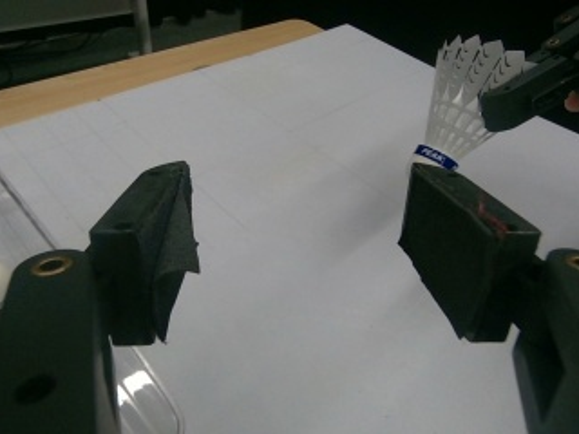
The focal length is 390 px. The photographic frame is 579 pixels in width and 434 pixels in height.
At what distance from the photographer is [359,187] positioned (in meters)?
0.35

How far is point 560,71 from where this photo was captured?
0.633ft

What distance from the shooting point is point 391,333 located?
251 millimetres

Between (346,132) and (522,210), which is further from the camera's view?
(346,132)

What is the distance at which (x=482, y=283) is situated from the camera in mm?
80

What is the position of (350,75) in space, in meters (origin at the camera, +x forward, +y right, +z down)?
(0.490, 0.075, -0.177)

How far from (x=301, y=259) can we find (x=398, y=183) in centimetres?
13.3

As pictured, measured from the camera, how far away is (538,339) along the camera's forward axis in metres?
0.07

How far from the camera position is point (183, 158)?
13.36 inches

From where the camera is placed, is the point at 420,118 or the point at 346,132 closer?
the point at 346,132

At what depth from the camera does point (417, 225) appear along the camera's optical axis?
10.3 cm

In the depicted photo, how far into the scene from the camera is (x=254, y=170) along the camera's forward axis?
34.0cm

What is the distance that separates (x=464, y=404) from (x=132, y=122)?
34.4 cm

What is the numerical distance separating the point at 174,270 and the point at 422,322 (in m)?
0.21

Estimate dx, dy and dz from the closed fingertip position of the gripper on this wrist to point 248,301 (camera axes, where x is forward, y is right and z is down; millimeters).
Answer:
(144, -28, 58)

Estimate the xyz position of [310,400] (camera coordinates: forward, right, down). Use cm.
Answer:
(21.4, 1.1, 10.0)

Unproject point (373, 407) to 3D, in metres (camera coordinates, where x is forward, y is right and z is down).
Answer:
(0.217, 0.046, 0.106)

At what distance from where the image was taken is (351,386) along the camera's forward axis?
224 millimetres

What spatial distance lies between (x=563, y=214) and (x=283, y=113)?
0.924ft

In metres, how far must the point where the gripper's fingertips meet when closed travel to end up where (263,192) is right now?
0.22

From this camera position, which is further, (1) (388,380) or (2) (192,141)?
(2) (192,141)

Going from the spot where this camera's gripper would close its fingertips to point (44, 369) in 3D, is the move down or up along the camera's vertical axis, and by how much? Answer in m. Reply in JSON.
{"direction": "down", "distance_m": 0.025}

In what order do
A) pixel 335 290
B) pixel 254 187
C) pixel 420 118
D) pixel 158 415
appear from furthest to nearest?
pixel 420 118, pixel 254 187, pixel 335 290, pixel 158 415

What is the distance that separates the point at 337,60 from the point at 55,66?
1668 millimetres

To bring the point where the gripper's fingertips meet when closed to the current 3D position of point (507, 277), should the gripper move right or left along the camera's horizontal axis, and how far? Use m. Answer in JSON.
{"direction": "right", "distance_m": 0.041}

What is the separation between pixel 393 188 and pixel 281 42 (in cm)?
33.3

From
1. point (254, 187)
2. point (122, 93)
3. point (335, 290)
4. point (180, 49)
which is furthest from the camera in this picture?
point (180, 49)
